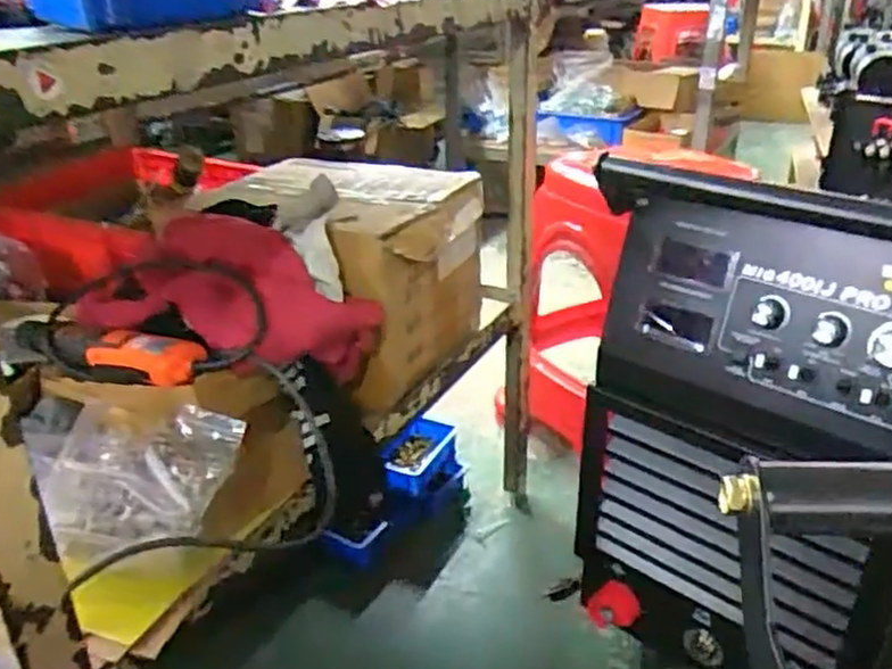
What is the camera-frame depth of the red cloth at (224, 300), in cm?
76.7
